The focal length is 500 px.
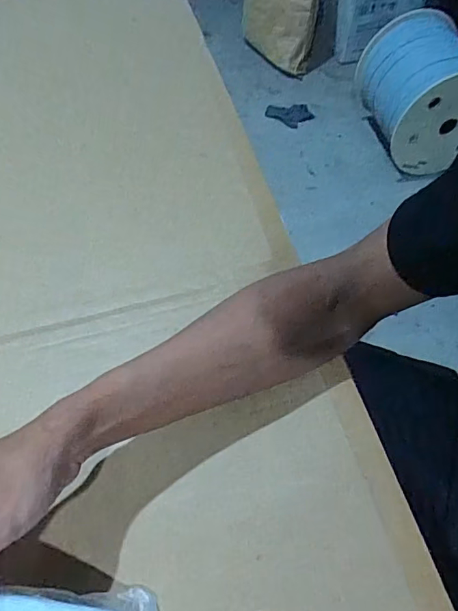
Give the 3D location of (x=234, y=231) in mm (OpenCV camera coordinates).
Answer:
(6, -78, 540)

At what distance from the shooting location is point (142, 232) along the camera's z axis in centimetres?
53.9

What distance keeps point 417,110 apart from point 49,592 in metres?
1.471

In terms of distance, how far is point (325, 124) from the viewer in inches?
68.13

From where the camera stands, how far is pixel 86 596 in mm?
329

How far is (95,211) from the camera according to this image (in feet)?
1.811

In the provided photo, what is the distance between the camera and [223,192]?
570 millimetres

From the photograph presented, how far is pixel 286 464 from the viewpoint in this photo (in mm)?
404

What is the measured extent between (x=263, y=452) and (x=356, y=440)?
0.078 meters

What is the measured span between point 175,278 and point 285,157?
1252 millimetres

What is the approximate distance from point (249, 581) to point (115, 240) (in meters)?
0.349

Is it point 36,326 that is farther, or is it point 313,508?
point 36,326

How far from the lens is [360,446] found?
1.332 ft

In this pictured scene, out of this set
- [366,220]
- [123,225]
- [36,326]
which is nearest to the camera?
[36,326]

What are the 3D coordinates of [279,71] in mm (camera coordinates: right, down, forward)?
(189, -867, 1897)

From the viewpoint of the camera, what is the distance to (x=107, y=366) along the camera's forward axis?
0.465m

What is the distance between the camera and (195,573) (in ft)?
1.176

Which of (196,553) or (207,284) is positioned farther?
(207,284)

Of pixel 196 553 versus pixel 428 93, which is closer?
pixel 196 553

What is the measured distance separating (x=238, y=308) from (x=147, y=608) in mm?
225

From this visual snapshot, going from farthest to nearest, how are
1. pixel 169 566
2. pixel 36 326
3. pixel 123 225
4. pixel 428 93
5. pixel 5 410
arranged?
pixel 428 93 > pixel 123 225 > pixel 36 326 > pixel 5 410 > pixel 169 566

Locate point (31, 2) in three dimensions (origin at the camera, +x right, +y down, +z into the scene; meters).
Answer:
(-0.300, -0.460, 0.796)

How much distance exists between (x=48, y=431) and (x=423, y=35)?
163.7cm
